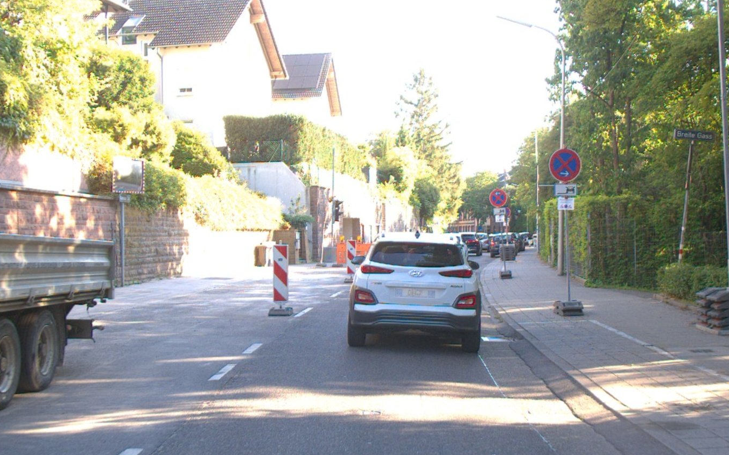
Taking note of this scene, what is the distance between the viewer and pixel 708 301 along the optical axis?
12.8m

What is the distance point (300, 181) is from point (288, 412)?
3919 centimetres

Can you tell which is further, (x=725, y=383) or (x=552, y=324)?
(x=552, y=324)

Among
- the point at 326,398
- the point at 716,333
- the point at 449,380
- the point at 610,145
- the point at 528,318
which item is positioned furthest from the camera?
the point at 610,145

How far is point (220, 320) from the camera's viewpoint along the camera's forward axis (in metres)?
15.4

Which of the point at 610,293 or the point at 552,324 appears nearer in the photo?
the point at 552,324

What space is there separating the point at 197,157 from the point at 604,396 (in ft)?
127

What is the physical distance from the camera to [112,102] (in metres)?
36.3

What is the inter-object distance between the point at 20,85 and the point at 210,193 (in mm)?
13994

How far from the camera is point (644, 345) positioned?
11.4m

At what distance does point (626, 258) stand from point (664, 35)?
22.4ft

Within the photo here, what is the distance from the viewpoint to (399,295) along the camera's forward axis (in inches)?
427

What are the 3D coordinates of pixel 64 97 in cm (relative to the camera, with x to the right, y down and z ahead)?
(-776, -322, 2252)

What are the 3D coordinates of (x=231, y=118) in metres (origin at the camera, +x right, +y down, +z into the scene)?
(-7.36, -5.75, 48.07)

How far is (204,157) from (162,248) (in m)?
18.3

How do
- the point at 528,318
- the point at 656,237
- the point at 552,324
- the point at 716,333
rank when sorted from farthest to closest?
the point at 656,237, the point at 528,318, the point at 552,324, the point at 716,333

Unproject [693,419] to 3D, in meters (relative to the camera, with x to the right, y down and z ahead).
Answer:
(2.66, 1.48, 7.02)

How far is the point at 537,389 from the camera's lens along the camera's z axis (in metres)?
8.96

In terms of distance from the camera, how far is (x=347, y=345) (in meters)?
11.9

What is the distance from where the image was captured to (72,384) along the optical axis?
29.2ft

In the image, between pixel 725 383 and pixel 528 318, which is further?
pixel 528 318

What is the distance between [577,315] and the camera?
51.4 ft

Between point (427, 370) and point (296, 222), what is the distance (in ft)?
112
